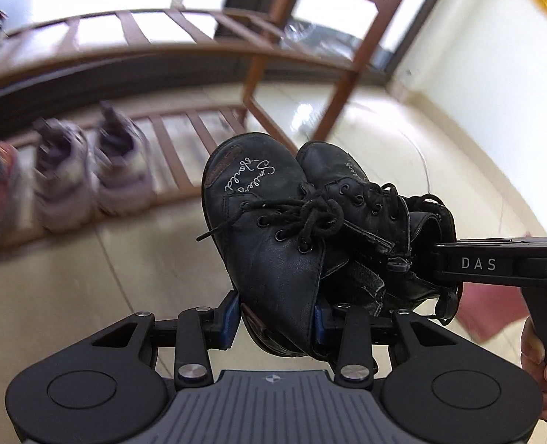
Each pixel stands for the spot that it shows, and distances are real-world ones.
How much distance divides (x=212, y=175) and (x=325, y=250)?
0.319ft

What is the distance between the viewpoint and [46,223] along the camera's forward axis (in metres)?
0.258

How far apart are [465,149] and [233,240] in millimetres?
1562

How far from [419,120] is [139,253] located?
1348mm

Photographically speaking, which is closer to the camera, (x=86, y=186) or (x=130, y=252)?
(x=86, y=186)

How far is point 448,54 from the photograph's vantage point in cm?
107.0

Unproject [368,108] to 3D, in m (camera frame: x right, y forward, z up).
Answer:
(0.360, 0.944, 0.431)

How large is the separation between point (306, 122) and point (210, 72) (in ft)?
0.970

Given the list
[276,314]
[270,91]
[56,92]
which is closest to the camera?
[276,314]

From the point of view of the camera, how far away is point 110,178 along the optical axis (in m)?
0.287

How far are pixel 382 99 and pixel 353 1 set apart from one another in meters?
0.497

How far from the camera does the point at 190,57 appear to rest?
0.578 metres

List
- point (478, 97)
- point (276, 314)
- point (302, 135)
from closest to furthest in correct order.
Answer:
point (276, 314) < point (302, 135) < point (478, 97)

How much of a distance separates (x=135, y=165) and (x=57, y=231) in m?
0.146

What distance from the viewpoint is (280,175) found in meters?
0.183

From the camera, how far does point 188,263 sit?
1.156 ft

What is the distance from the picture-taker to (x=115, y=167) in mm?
281

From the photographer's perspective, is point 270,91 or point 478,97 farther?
point 478,97

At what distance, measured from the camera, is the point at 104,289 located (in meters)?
0.287

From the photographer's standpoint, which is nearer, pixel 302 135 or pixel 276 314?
pixel 276 314

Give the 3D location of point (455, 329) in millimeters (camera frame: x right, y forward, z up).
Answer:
(372, 443, -218)

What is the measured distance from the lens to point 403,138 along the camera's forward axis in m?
0.905

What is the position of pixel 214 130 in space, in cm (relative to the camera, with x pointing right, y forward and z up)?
(-10.9, 48.6, 17.1)
